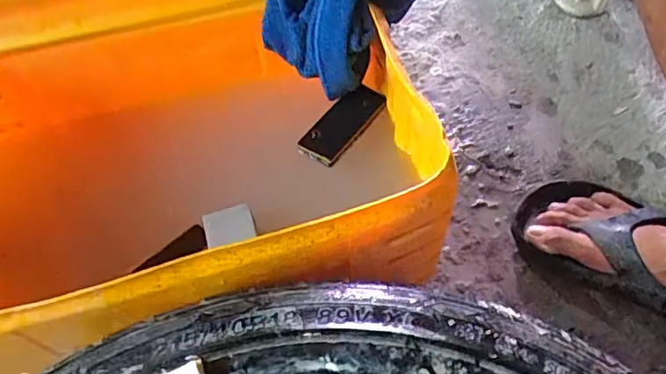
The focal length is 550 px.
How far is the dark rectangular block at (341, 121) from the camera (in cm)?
52.3
